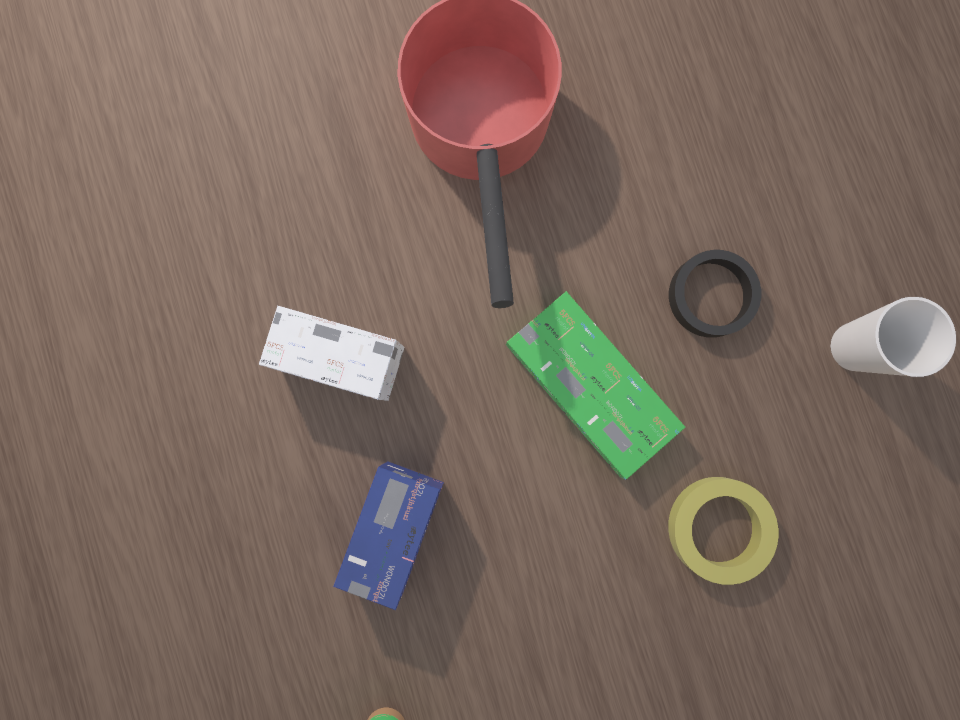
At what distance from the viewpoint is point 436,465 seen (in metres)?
0.725

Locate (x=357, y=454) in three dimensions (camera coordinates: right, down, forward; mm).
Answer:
(-139, 107, 726)

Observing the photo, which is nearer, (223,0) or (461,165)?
(461,165)

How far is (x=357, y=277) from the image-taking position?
74.2 cm

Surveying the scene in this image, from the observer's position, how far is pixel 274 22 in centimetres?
76.7

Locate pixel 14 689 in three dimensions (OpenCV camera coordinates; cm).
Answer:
(-51.2, 36.3, 70.6)

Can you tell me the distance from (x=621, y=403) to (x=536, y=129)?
11.97 inches

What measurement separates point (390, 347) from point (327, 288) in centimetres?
13.6

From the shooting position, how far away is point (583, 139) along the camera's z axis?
755mm

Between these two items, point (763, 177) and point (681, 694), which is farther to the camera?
point (763, 177)

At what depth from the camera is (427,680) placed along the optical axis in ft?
2.318

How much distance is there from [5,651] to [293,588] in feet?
1.063

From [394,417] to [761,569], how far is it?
1.424 ft

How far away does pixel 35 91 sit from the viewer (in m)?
0.760

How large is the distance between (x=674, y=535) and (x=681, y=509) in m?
0.029

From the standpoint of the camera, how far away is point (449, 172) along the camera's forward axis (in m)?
0.749

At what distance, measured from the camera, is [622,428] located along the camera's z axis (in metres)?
0.696

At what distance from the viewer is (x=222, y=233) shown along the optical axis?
0.746m

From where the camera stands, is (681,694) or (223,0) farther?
(223,0)

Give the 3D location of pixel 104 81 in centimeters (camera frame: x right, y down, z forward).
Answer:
(-44.6, -33.1, 76.1)

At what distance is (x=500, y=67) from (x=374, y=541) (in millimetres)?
557
